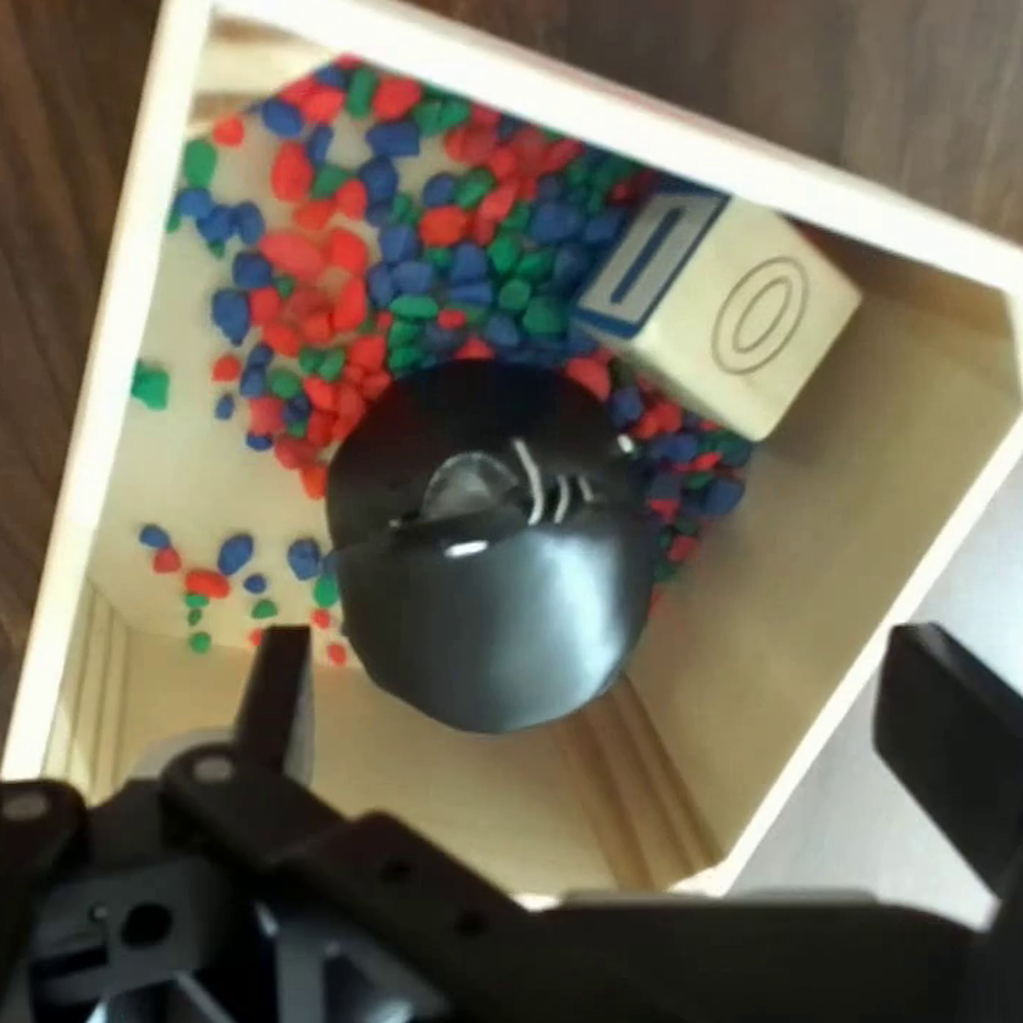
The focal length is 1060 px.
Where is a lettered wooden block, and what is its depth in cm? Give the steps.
Pixel: (715, 300)
Edges: (625, 233), (814, 367)
Apparent size = √((814 − 625)² + (367 − 233)²) = 232 px
Real size ≈ 3.8 cm
Distance from the camera = focal length × real size / apparent size = 1060 × 3.8 / 232 = 17.4 cm
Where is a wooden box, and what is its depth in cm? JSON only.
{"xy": [624, 797], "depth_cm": 21.5}
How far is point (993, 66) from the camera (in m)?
0.188
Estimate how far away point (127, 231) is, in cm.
11.5
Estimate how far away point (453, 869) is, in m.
0.091
